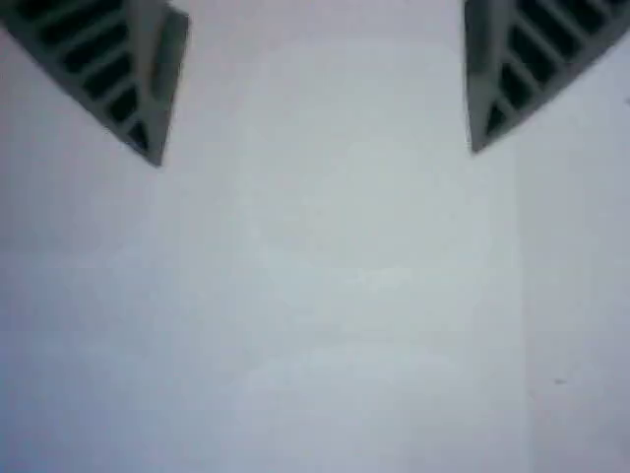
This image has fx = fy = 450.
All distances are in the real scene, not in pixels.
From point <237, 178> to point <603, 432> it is 23.0 cm.
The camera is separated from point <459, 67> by 18.6 cm.
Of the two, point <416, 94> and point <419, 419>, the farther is point <419, 419>.
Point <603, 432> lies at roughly 23.5 cm from the camera.
